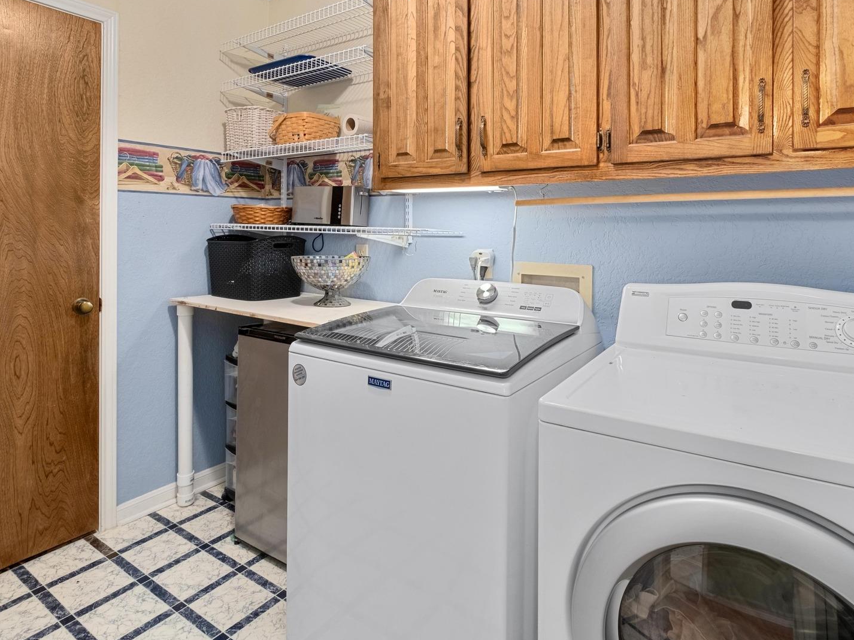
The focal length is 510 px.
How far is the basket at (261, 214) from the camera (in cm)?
246.0
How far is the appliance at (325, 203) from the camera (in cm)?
214.3
